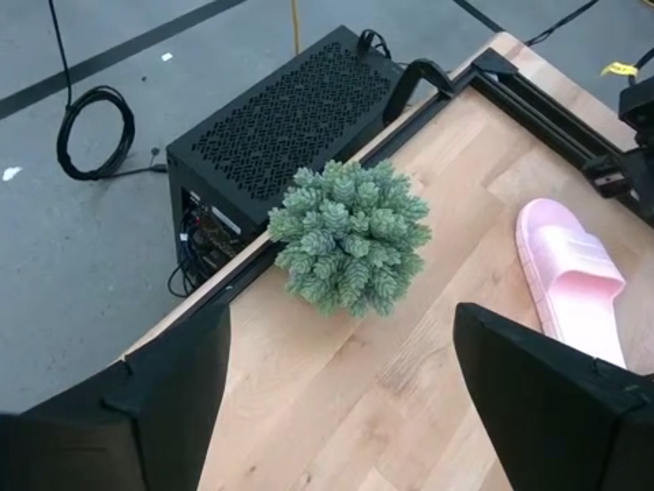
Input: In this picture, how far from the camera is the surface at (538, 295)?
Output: approximately 536 millimetres
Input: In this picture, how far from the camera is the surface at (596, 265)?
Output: approximately 518 millimetres
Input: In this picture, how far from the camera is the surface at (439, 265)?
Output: approximately 539 millimetres
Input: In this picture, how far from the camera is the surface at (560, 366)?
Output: approximately 74 millimetres
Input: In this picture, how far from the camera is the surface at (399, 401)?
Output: approximately 447 millimetres
